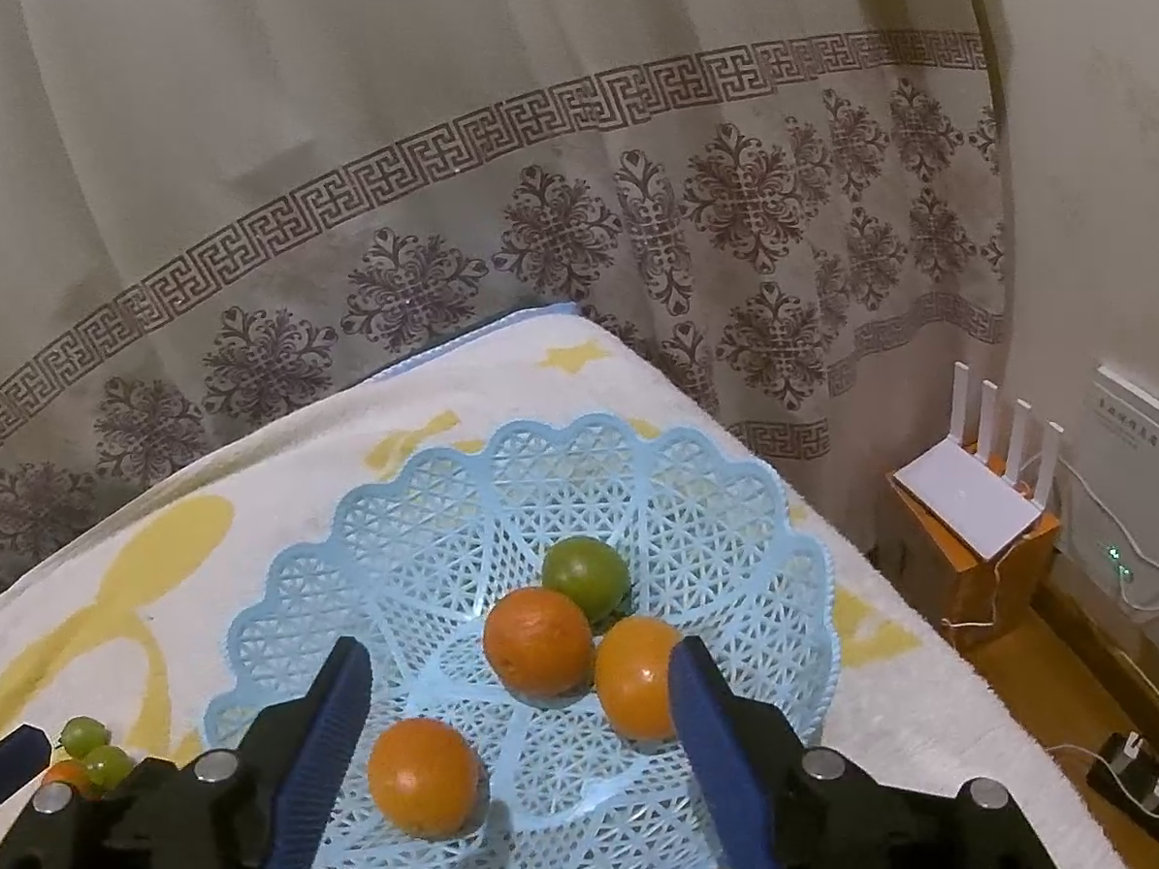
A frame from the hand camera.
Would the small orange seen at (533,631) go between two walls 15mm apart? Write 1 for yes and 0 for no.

0

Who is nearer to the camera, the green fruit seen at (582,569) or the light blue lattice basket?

the light blue lattice basket

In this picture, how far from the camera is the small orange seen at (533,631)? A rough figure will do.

197mm

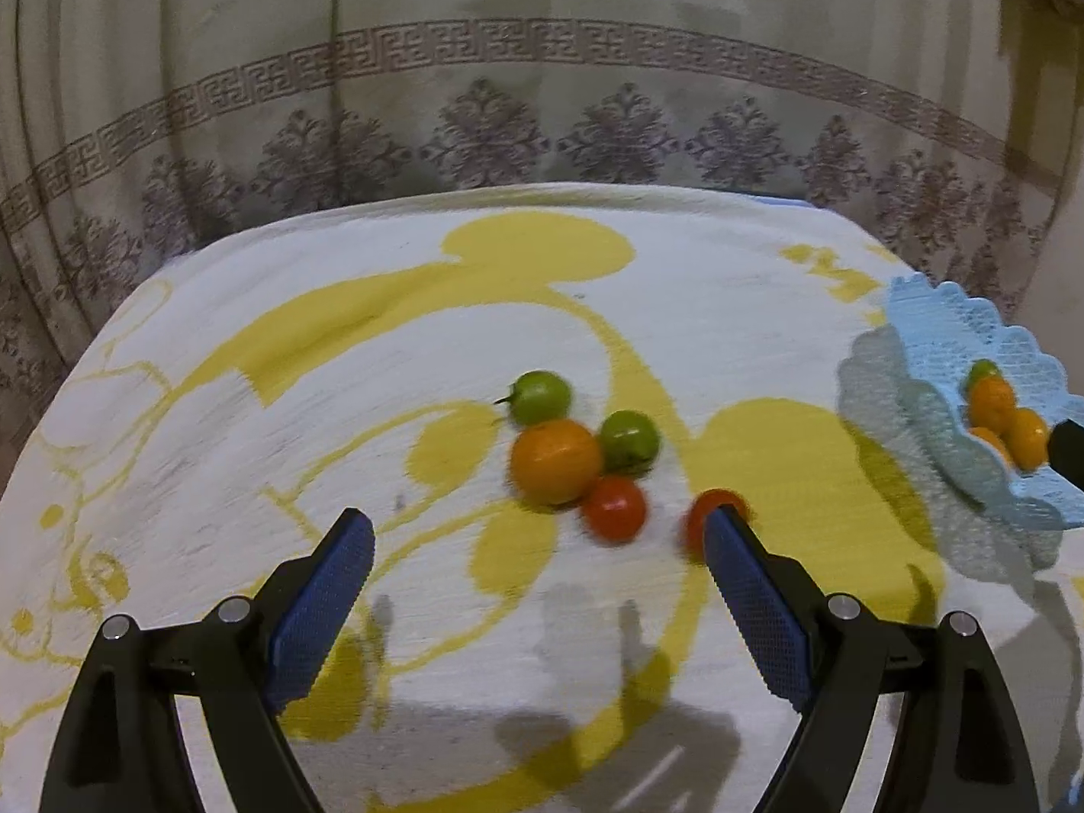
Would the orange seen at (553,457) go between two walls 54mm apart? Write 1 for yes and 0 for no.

1

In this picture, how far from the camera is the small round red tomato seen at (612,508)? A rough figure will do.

178mm

